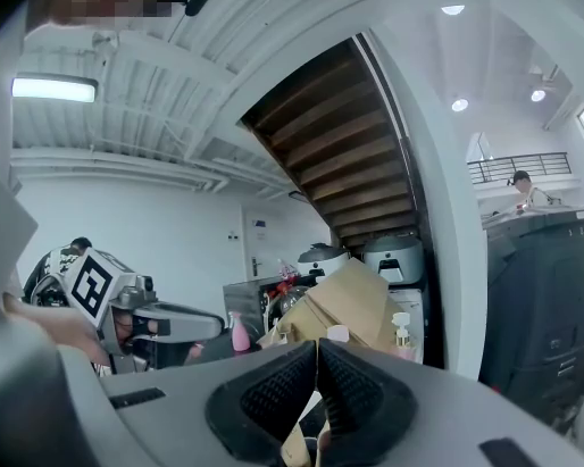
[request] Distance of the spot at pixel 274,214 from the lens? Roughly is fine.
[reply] ~3.6 m
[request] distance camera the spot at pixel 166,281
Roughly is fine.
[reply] ~2.1 m
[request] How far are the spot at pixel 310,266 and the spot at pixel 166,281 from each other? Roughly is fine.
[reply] ~1.9 m
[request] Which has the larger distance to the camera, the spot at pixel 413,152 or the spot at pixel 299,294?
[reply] the spot at pixel 413,152
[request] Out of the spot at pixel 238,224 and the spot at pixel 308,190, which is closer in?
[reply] the spot at pixel 308,190
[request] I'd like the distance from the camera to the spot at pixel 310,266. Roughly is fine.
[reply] ~1.7 m
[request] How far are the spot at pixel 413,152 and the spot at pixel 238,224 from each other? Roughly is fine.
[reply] ~2.9 m
